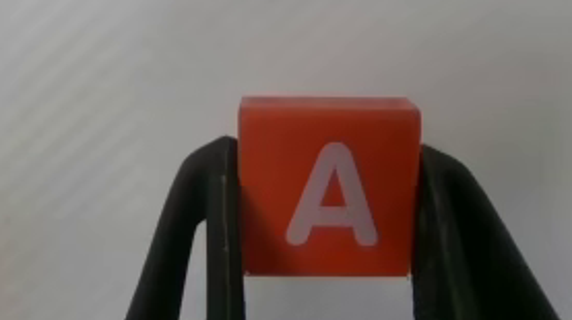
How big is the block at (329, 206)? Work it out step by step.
Actual size ≈ 3.0 cm
Edge pixels: (329, 100), (329, 275)
Size in pixels = 275 − 100 = 175 px
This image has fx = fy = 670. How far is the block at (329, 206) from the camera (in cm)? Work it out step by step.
Depth = focal length × actual size / size in pixels = 670 × 3.0 / 175 = 11.5 cm
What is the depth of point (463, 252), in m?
0.101
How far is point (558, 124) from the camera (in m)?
0.152
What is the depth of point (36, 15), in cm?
14.4
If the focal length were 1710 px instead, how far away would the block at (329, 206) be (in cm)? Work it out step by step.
Depth = focal length × actual size / size in pixels = 1710 × 3.0 / 175 = 29.3 cm
